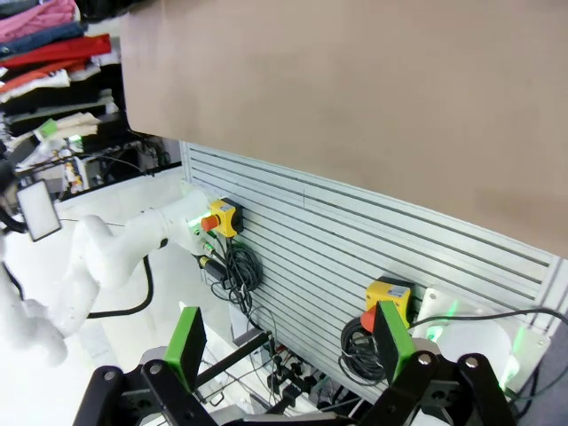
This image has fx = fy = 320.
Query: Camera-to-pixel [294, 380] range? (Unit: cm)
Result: 86.1 cm
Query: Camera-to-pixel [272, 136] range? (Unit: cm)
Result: 47.1 cm
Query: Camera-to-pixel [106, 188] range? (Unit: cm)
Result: 105.9 cm
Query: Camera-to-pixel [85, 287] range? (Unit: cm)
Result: 68.9 cm
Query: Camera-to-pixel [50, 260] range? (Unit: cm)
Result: 97.3 cm
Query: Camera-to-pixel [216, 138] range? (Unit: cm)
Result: 58.0 cm
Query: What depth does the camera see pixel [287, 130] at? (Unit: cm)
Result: 44.4 cm
